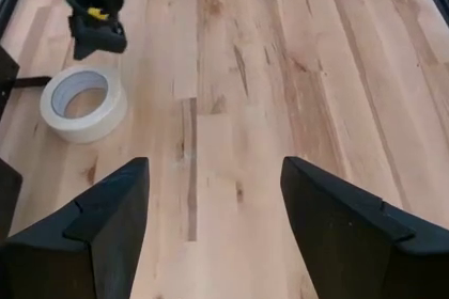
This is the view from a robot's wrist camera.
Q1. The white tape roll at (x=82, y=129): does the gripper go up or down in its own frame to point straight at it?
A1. down

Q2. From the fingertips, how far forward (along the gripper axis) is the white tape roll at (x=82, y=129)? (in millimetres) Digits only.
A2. 323

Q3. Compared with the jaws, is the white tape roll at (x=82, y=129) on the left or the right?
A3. left

